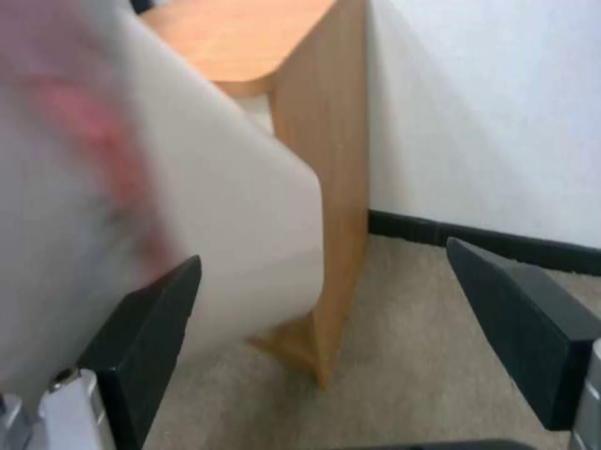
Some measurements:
[INFO] the spot at pixel 516,210 z-depth: 59.5 centimetres
[INFO] the spot at pixel 456,96 distance from viewpoint: 53.6 centimetres
[INFO] the spot at pixel 276,420 camera range: 53.3 centimetres
